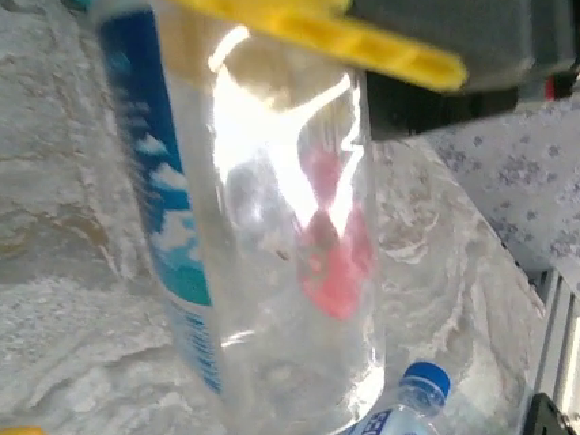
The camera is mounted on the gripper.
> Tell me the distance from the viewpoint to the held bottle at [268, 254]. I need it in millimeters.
121 millimeters.
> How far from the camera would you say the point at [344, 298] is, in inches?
5.2 inches.
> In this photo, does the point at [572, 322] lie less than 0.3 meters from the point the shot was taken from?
No.
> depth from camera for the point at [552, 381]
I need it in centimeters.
54.1 centimeters.
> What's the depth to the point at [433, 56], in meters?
0.094 meters.
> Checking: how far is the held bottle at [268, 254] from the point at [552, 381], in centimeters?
53.1 centimeters.
